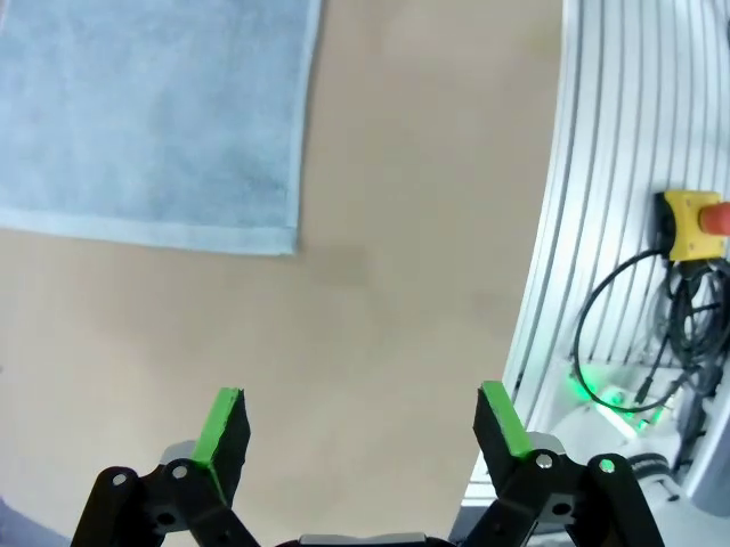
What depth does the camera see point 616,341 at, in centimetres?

Around 44.1 centimetres.

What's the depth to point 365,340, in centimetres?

Approximately 29.3 centimetres.

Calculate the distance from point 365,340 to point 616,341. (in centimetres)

Approximately 34.5 centimetres.

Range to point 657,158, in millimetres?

I'd say 387 millimetres.

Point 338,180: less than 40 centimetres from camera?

yes

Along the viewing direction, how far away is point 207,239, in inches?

It's 10.9 inches away.

